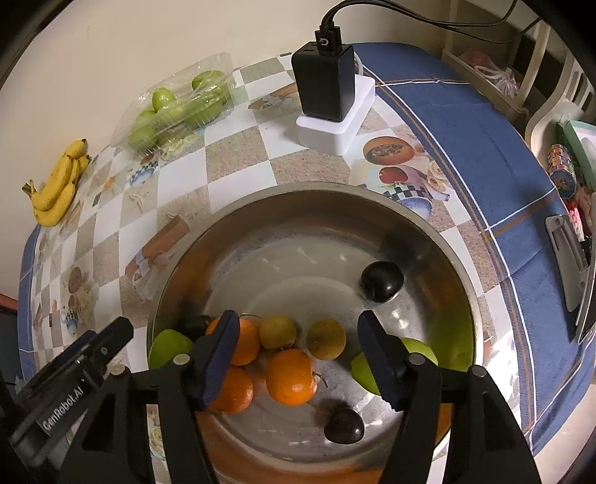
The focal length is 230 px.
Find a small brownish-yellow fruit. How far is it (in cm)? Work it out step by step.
Pixel: (326, 338)
Endpoints: (306, 339), (346, 339)
Span in pixels = 346 − 306 = 40 px
True span ≈ 2.4 cm
Depth = focal length × true span / span in pixels = 230 × 2.4 / 40 = 13.8 cm
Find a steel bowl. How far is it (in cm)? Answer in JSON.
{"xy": [290, 251], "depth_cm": 16.9}
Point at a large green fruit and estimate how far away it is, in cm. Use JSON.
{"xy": [164, 96], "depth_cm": 23.8}
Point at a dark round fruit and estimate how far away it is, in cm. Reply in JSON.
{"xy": [381, 279], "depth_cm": 13.4}
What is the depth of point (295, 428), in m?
0.131
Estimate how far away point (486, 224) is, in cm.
15.0
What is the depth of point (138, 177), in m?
0.234
